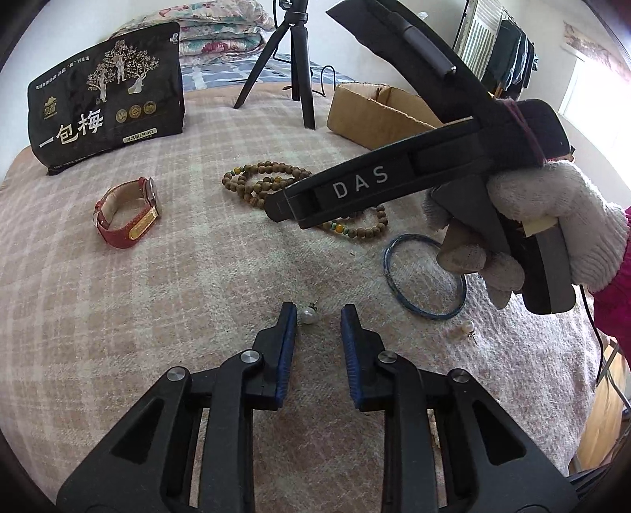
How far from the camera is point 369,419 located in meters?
0.094

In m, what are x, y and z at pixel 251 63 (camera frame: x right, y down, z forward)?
(-0.258, -0.734, 0.734)

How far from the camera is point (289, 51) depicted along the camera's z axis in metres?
1.192

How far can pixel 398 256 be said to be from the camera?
165mm

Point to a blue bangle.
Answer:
(424,276)

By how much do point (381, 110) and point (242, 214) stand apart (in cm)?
17.5

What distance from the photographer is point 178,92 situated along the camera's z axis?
20.6cm

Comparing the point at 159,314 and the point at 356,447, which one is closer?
the point at 356,447

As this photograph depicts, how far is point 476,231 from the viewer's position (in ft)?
0.347

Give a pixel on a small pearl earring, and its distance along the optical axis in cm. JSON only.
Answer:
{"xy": [308, 315], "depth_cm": 12.2}

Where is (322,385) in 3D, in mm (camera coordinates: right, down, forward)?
(3, 65, 103)

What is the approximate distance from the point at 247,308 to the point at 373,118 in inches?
8.83

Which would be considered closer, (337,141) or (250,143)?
(250,143)

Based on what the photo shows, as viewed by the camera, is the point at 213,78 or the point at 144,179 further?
the point at 213,78

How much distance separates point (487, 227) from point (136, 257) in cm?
20.4

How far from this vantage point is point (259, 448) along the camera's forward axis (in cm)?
7.9

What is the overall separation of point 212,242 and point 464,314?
0.177m

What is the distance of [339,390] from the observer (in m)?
0.103

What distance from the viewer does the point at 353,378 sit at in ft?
0.248
